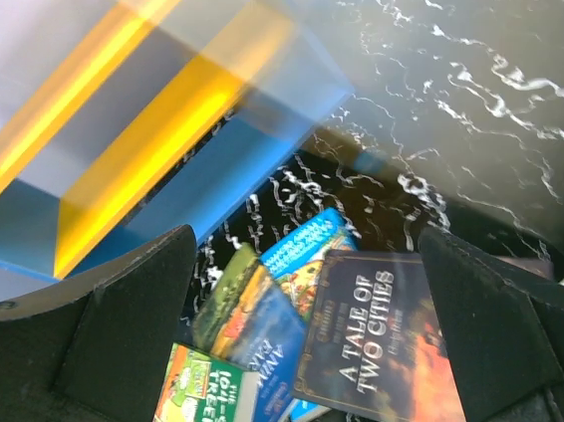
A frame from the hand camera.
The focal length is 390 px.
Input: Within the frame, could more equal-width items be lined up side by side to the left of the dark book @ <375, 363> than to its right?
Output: yes
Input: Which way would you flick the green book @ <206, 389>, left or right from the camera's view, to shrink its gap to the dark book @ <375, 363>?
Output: right
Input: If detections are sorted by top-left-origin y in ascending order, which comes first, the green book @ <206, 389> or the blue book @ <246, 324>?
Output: the blue book
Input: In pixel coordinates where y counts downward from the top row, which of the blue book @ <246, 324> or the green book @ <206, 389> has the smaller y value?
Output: the blue book
